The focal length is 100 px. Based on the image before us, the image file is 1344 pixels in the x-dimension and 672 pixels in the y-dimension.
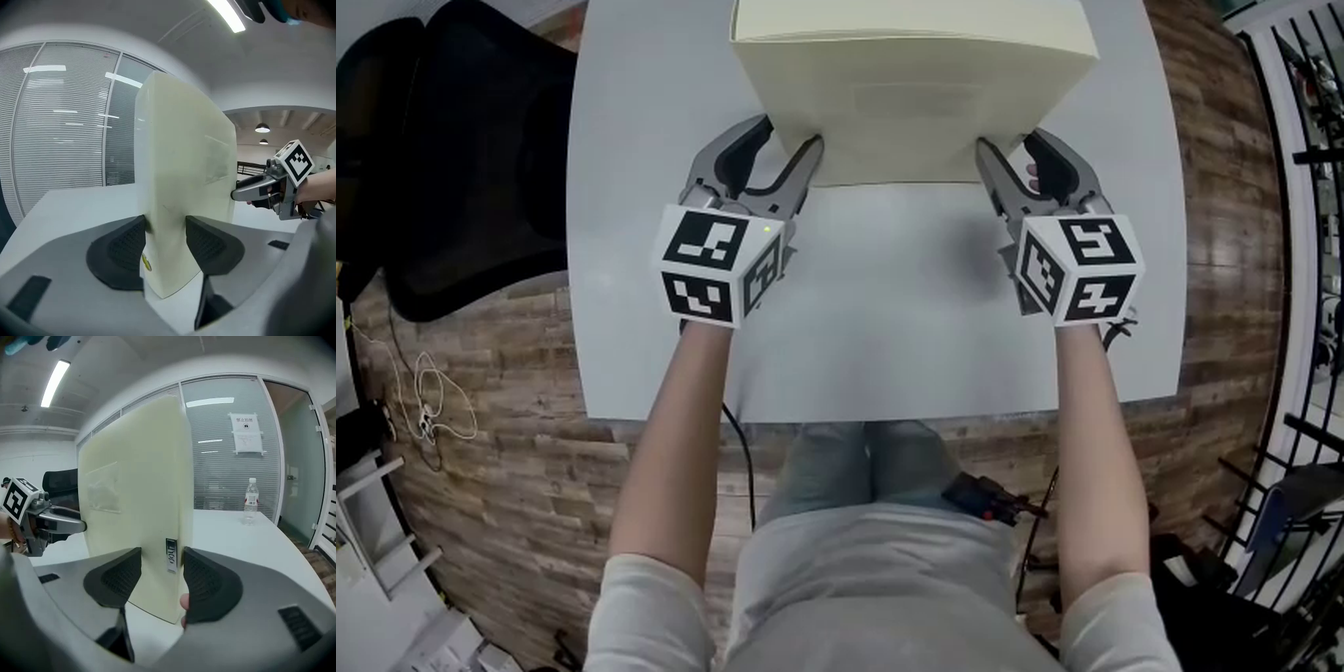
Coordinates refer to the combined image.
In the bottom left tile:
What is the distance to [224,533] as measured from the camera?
1.293 ft

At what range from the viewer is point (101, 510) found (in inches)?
4.80

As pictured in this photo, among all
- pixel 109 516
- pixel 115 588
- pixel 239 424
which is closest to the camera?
pixel 115 588

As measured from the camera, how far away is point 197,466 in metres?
1.104

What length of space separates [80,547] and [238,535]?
666 mm

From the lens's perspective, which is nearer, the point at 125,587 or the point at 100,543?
the point at 125,587

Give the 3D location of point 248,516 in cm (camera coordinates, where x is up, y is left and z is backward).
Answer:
(-6.3, -39.0, -40.9)

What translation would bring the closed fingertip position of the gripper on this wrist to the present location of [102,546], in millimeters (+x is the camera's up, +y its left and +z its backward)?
(-14, 87, -21)

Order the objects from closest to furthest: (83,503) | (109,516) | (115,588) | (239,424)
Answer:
(115,588) < (109,516) < (83,503) < (239,424)

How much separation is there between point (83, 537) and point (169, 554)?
0.534 metres

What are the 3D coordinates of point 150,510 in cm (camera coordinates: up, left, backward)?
(-0.6, 1.7, -9.4)

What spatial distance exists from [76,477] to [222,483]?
1356 millimetres

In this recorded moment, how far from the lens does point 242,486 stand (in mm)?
959

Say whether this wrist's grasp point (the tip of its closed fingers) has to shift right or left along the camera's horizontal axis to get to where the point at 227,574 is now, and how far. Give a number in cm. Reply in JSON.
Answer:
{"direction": "right", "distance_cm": 4.7}

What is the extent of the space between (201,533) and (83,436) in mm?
3485

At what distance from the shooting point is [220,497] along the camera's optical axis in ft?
3.590

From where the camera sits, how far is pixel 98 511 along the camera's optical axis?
125 mm

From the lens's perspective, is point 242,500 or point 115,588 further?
point 242,500

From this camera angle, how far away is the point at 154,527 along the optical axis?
94 mm

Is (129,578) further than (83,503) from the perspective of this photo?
No

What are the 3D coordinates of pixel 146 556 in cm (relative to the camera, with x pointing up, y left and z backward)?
(-5.8, 2.3, -10.1)

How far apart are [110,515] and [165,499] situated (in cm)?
7.9

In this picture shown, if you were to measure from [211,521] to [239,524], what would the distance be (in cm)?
14.9

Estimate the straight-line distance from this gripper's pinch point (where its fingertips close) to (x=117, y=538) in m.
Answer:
0.053

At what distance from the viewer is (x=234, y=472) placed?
37.92 inches

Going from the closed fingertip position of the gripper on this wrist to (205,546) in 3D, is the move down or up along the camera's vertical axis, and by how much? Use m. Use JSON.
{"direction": "down", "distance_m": 0.100}

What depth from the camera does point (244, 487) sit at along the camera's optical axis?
96.0cm
